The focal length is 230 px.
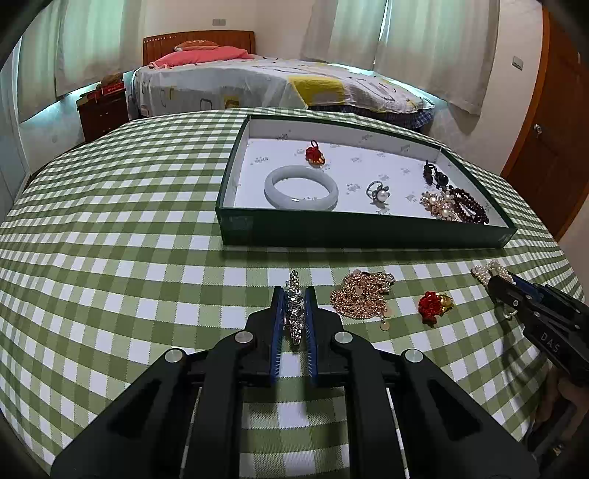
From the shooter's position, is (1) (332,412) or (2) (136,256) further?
(2) (136,256)

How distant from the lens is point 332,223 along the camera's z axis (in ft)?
0.493

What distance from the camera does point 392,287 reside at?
152 mm

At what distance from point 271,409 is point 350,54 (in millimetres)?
2115

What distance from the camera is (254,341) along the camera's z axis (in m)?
0.077

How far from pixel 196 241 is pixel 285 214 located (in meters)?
0.073

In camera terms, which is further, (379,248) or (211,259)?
(379,248)

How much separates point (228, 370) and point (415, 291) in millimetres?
143

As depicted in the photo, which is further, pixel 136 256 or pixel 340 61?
pixel 340 61

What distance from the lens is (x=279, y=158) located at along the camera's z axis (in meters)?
0.259

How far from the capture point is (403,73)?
1.226m

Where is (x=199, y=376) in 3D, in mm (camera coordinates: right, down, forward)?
(-33, 48, 63)

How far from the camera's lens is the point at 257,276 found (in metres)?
0.147

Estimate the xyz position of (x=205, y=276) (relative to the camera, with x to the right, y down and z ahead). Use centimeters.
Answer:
(-5.9, 2.5, 14.1)

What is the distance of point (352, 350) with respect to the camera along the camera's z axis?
2.80 inches

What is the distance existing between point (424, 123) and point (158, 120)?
1.551m

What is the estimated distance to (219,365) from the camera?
6.3 centimetres

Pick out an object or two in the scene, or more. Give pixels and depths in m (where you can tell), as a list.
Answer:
- red-and-gold charm (434,303): 0.129 m
- wooden door (552,129)
- dark nightstand (101,110)
- bed (276,85): 0.480 m
- red knot charm (315,152): 0.257 m
- green tray (331,231): 0.157 m
